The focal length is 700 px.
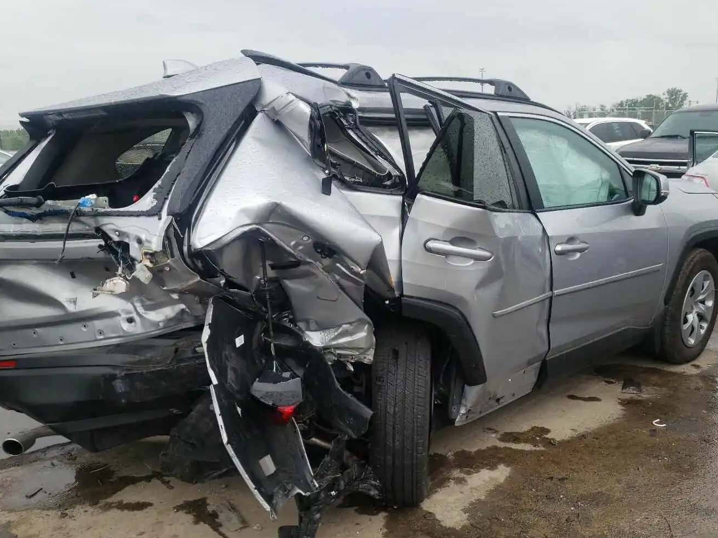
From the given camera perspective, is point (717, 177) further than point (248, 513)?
Yes

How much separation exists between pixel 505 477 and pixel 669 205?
2.15 m

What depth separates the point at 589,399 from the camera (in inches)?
171

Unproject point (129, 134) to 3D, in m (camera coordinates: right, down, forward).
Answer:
(-1.10, -0.65, 3.40)

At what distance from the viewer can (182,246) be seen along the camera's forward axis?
2383mm

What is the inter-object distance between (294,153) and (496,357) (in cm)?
132

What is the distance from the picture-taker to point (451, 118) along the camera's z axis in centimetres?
303

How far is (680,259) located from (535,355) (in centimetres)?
162

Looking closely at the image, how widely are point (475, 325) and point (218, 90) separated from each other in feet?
4.71

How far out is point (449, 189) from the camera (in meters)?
3.01

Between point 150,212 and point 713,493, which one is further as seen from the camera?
point 713,493

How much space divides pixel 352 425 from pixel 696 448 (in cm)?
205

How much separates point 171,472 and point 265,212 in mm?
1101

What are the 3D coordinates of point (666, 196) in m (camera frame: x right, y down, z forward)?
(1.79, -0.42, 4.09)

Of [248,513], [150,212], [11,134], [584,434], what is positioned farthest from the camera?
[11,134]

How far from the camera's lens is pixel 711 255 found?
482 centimetres

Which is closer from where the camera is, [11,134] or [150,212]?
[150,212]

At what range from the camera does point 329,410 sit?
267 cm

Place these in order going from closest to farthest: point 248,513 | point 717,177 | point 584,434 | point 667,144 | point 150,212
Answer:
point 150,212, point 248,513, point 584,434, point 717,177, point 667,144

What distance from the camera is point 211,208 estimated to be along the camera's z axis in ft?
7.91

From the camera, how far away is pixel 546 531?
2917 millimetres

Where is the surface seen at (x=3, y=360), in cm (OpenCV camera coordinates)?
(-142, 37, 281)

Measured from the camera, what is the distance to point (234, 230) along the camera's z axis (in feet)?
7.74
